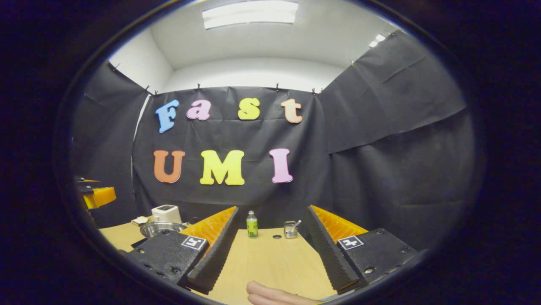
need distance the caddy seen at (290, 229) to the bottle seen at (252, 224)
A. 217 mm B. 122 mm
A.
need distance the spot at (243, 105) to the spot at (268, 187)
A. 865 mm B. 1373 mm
A.
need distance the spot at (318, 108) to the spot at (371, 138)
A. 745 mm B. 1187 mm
A.
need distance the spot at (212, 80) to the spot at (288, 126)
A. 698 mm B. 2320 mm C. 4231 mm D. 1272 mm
D.
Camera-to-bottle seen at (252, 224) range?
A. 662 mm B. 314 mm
A.
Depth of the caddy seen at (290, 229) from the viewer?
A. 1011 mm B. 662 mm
B.
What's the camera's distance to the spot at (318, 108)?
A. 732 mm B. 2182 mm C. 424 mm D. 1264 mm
D.
